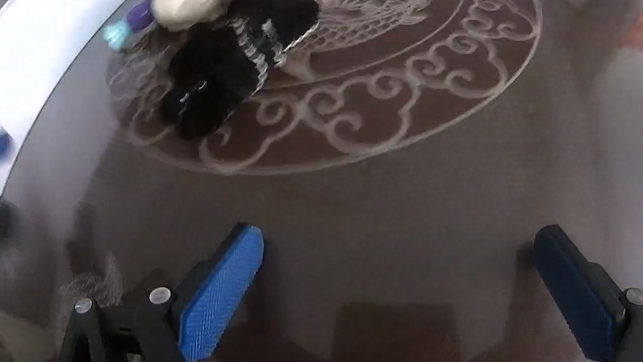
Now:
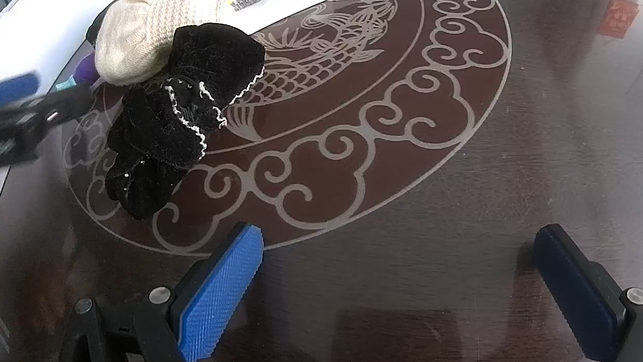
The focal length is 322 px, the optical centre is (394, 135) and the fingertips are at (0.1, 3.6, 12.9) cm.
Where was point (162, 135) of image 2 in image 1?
[226, 63]
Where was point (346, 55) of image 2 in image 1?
[394, 18]
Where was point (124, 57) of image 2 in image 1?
[185, 1]
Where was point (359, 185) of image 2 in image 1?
[403, 120]
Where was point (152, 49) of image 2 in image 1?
out of view
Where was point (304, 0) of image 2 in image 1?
out of view
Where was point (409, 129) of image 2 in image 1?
[449, 80]
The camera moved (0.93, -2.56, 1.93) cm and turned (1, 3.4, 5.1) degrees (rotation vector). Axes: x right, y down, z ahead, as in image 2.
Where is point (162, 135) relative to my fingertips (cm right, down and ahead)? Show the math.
Same point in image 1: (226, 63)
Lens distortion: too large to triangulate
Estimated depth ≈ 10.5 cm
Right of the camera ≈ -9.3 cm
Down from the camera ≈ 0.0 cm
Offset = (right, down, depth) - fingertips = (-9.3, 0.0, 10.5) - (0.1, 3.6, 12.9) = (-9.4, -3.6, -2.4) cm
Between the fingers? no
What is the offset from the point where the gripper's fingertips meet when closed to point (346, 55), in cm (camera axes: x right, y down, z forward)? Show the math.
Same point in image 1: (394, 18)
Lens distortion: too large to triangulate
Estimated depth ≈ 18.2 cm
Right of the camera ≈ -2.8 cm
Down from the camera ≈ -4.7 cm
Offset = (right, down, depth) - fingertips = (-2.8, -4.7, 18.2) - (0.1, 3.6, 12.9) = (-2.9, -8.3, 5.3) cm
Between the fingers? no
